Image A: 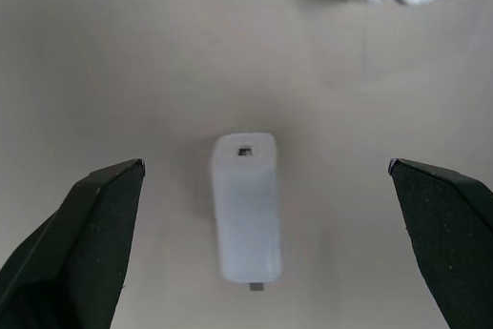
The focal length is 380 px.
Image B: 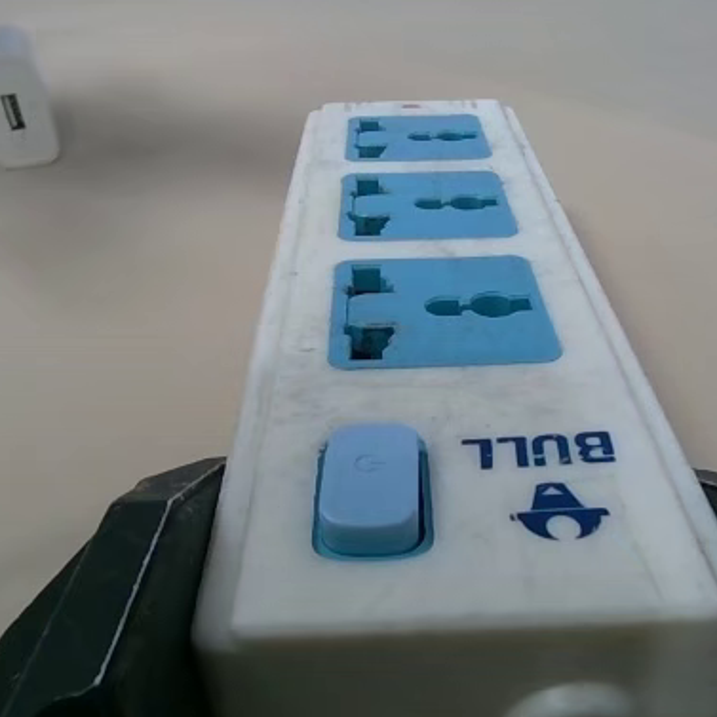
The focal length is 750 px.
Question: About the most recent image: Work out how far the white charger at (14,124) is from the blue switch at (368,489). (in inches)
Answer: 10.2 inches

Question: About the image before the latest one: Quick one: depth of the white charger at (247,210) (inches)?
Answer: 5.2 inches

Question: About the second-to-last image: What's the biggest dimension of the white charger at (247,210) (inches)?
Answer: 2.2 inches

